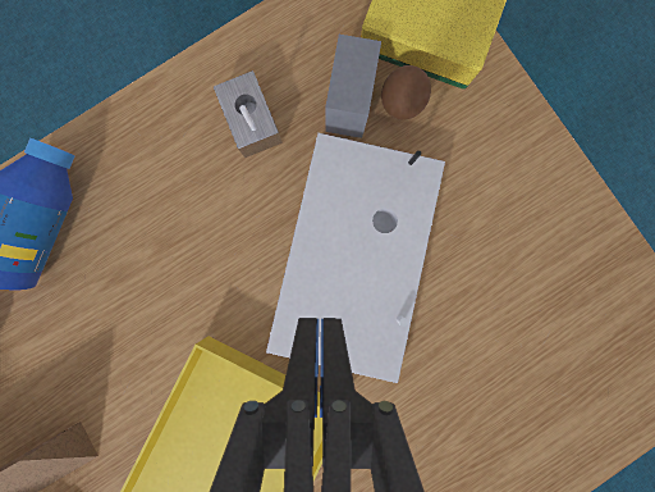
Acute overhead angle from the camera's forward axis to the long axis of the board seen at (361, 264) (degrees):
11
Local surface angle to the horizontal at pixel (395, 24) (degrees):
0
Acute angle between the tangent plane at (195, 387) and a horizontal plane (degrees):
0
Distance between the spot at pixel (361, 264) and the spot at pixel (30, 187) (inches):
11
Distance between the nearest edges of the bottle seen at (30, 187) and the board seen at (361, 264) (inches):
8
